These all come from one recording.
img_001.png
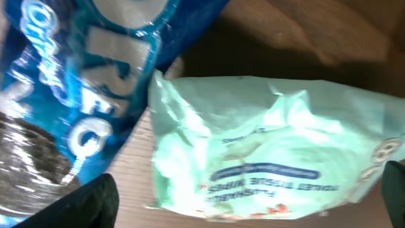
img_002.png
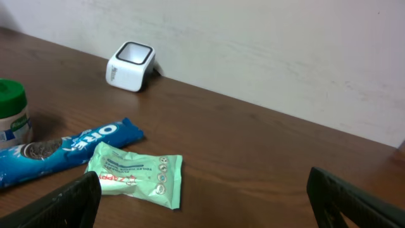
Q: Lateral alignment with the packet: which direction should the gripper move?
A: left
